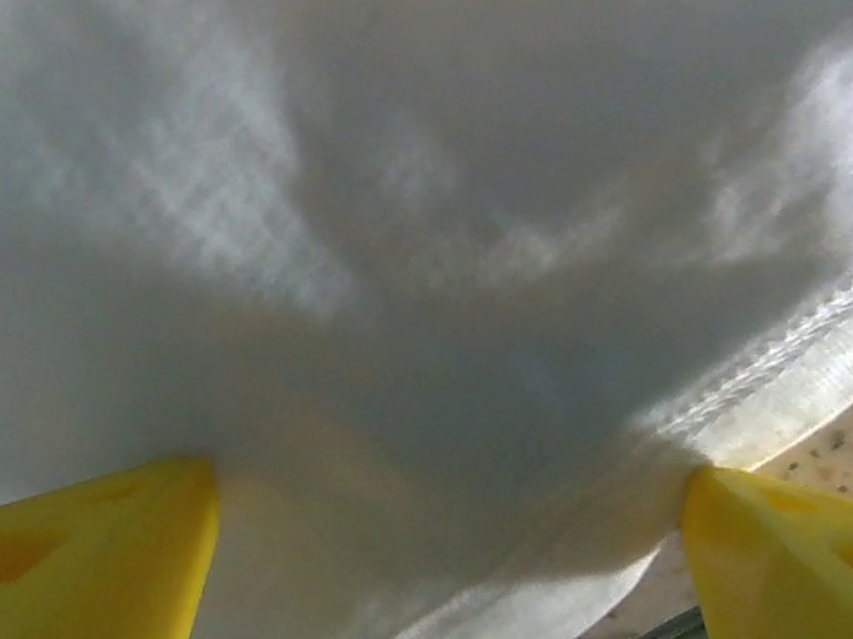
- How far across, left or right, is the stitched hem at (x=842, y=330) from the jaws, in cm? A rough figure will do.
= right: 5
